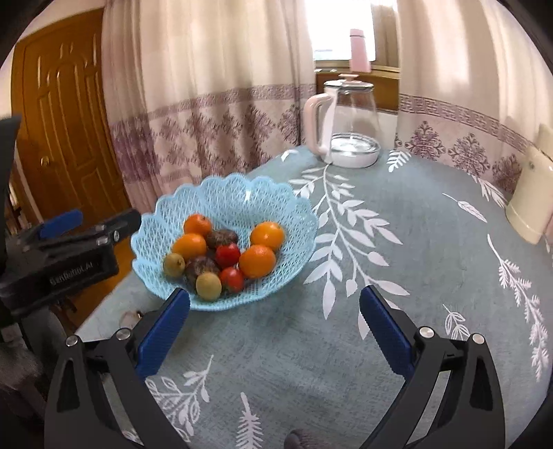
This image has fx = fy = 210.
Prompt: Distance from the light blue lattice basket located at (235, 197) to the pink handle located at (311, 122)? Reply in plain English.
Response: Close to 218 millimeters.

Prompt: For this image, is the camera closer to the pink handle located at (311, 122) or not, when compared with the light blue lattice basket located at (235, 197)?
Response: no

Prompt: Compute the depth of the surface at (203, 188) in camera coordinates. Reply in plain English.
Response: The depth is 303 millimeters.

Prompt: Which has the larger depth value, the surface at (145, 250) or the surface at (327, 360)? Reply in plain English.
Response: The surface at (145, 250), I'd say.

Prompt: Give the depth of the surface at (307, 213) relative to the camera. Reply in plain English.
Response: Close to 250 millimeters.

Prompt: Say which is nearer to the lens: the surface at (245, 356) or the surface at (102, 139). Reply in plain English.
Response: The surface at (245, 356) is closer to the camera.

Prompt: What depth does the camera see the surface at (378, 347) at? Reply in plain English.
Response: It's roughly 156 millimeters from the lens.

